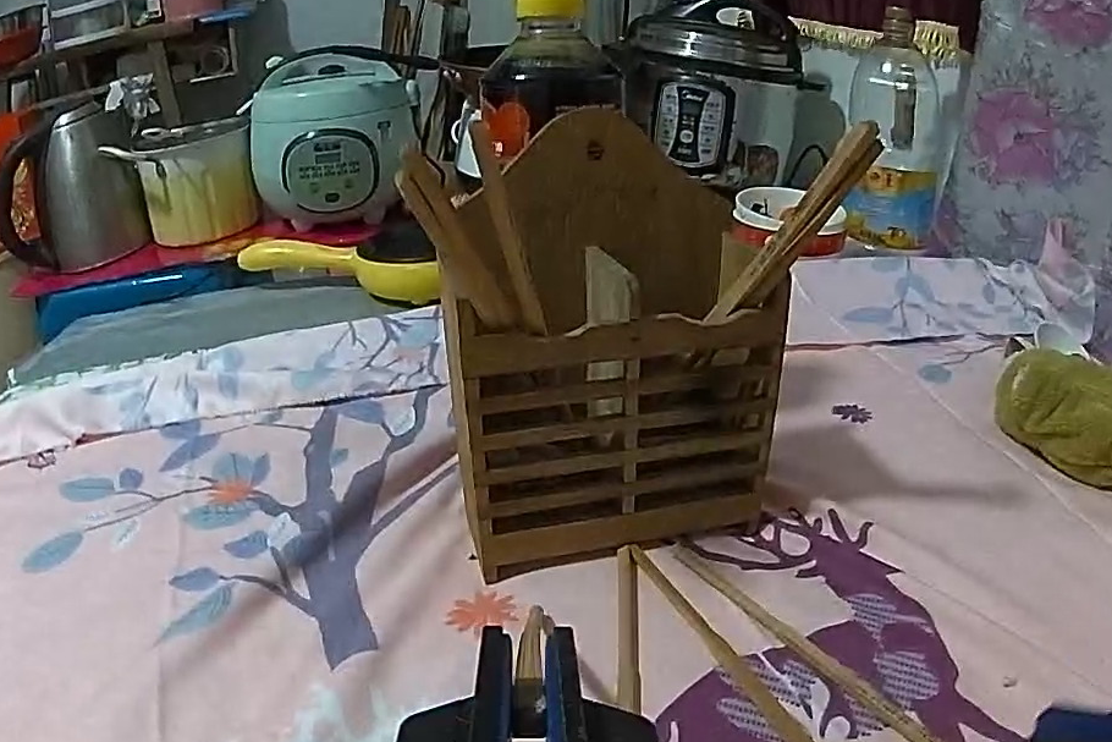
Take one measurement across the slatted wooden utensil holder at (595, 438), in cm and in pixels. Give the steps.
True size ≈ 20.2 cm
Opposite edges: (595, 110), (642, 543)
Size in pixels = √((642 - 595)² + (543 - 110)²) = 436 px
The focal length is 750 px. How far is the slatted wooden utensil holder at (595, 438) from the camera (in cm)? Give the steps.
Distance from the camera = focal length · true size / size in pixels = 750 · 20.2 / 436 = 34.7 cm
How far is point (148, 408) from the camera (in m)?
0.491
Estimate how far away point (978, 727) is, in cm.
24.7
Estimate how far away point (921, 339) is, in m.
0.560
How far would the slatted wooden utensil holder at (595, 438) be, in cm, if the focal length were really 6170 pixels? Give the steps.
Distance from the camera = focal length · true size / size in pixels = 6170 · 20.2 / 436 = 285.9 cm
